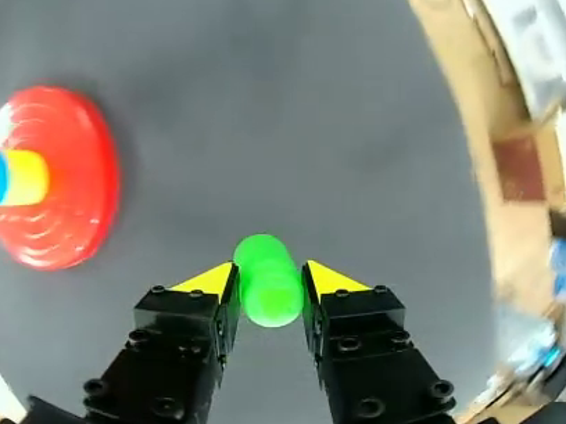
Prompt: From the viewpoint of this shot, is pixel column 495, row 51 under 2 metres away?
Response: Yep.

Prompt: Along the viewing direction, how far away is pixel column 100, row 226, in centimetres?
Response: 21.6 centimetres.

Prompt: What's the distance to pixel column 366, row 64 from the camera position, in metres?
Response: 0.233 metres.

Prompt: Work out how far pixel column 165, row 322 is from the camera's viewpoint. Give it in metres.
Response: 0.088 metres.

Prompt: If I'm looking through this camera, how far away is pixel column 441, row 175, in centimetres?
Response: 25.6 centimetres.

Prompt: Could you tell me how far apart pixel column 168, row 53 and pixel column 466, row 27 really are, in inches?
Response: 54.1 inches.

